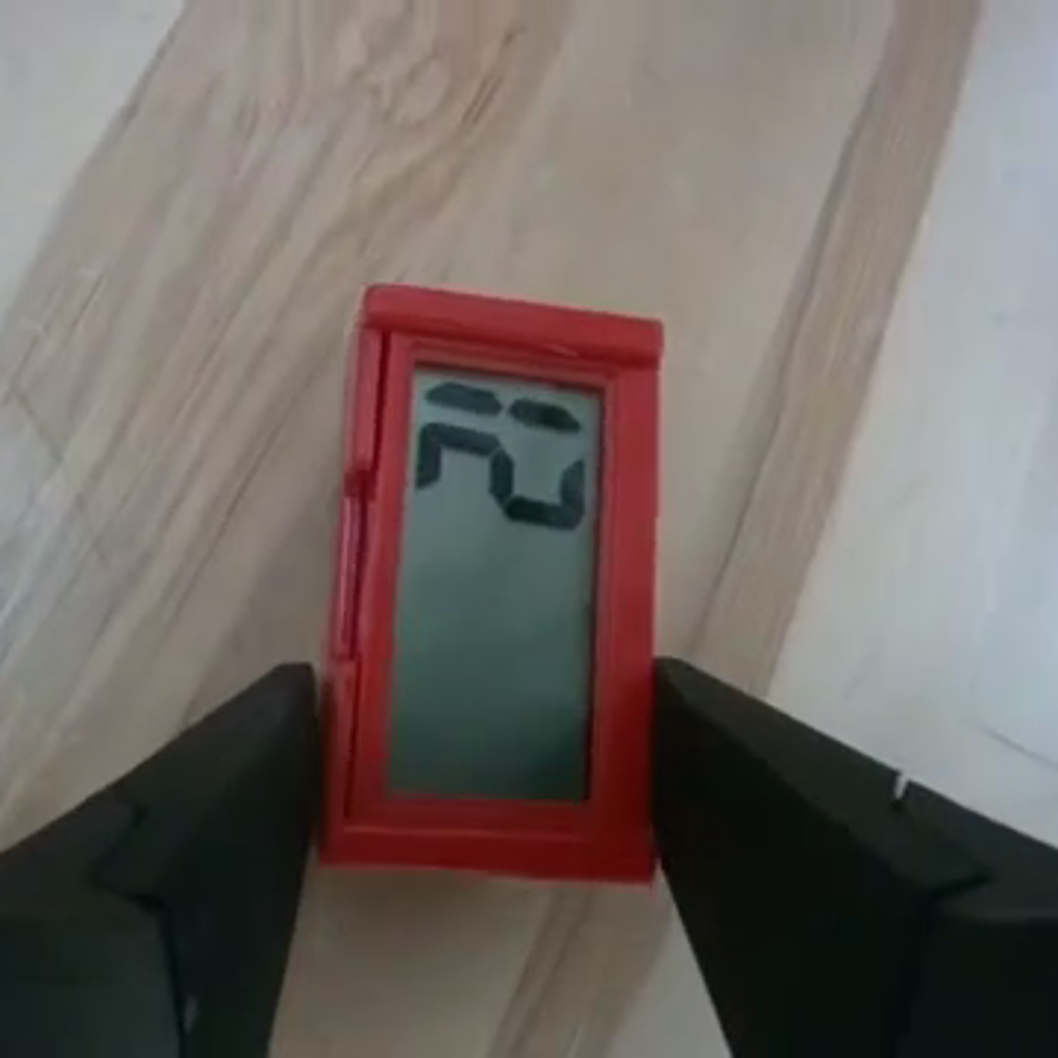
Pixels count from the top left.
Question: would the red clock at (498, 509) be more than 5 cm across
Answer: No.

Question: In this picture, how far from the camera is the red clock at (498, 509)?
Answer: The red clock at (498, 509) sits about 9.9 cm away.

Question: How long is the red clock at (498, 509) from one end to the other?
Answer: About 5.7 cm.

